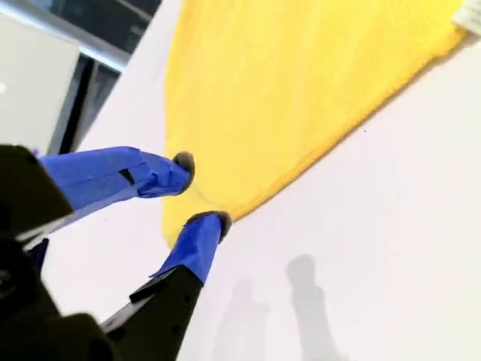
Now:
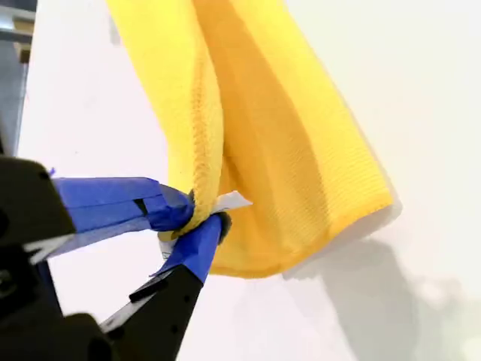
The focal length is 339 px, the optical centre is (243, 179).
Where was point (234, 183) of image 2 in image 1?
hidden
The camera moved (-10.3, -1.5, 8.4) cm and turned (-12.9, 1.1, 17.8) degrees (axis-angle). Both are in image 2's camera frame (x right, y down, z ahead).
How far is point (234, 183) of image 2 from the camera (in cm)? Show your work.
Match in image 1: hidden, so can't triangulate
Depth by eye ≈ 19.9 cm
